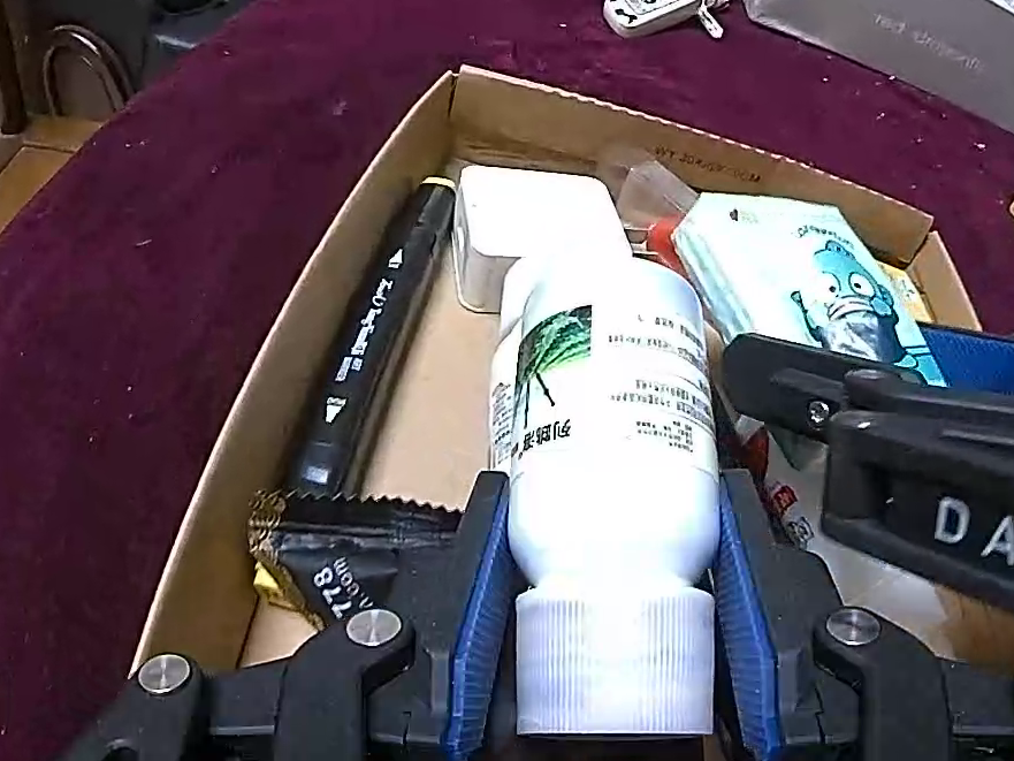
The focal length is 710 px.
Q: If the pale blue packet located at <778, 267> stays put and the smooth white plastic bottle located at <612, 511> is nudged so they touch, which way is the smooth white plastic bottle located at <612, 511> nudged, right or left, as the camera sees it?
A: Right
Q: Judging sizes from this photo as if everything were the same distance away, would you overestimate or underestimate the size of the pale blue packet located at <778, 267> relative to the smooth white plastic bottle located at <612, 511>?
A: Underestimate
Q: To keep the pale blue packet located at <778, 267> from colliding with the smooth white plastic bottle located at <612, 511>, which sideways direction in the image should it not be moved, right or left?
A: Left
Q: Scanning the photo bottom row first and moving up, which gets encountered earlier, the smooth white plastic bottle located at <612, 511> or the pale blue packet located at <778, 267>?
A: The smooth white plastic bottle
